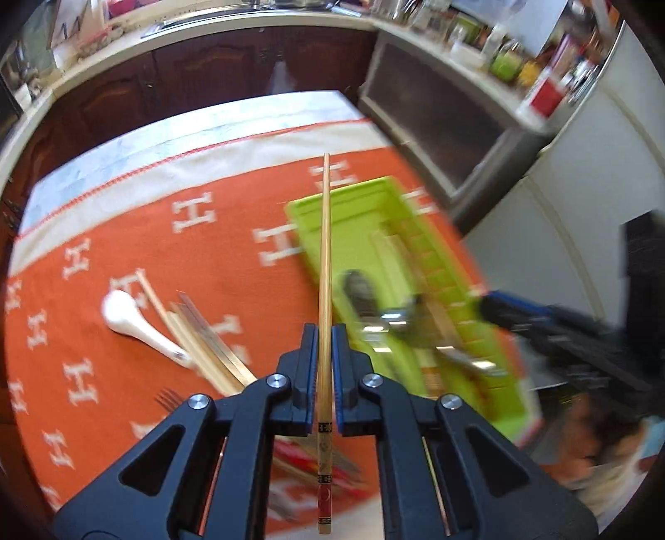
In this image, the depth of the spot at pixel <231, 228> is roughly 9.9 inches.
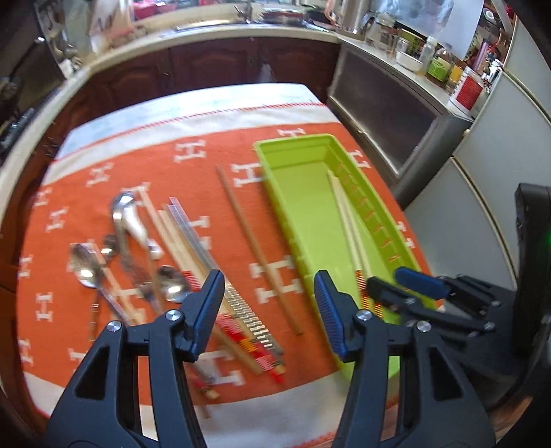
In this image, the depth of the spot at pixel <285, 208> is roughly 8.2 inches.
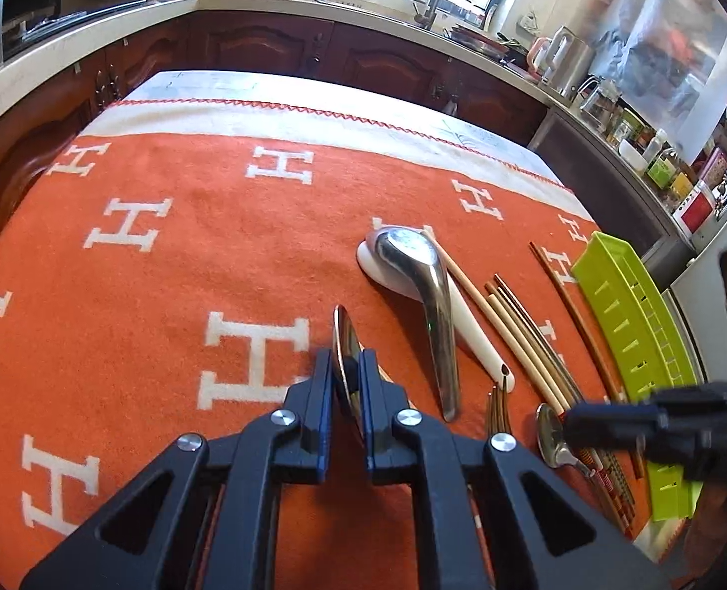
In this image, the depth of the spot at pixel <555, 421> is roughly 5.4 inches.
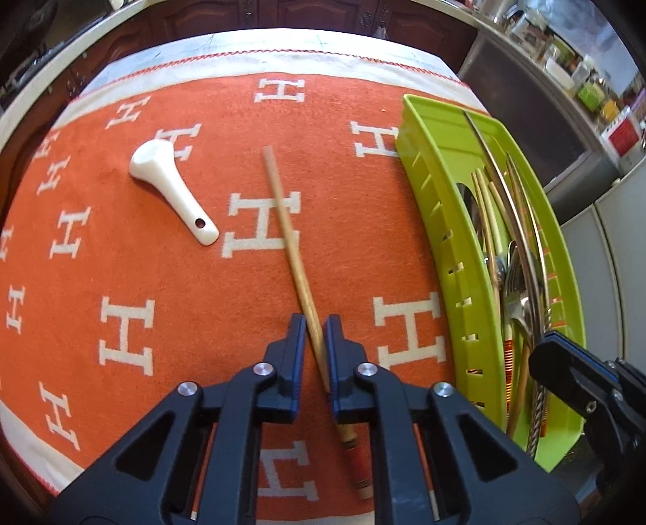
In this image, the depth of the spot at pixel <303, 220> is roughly 6.0 inches.
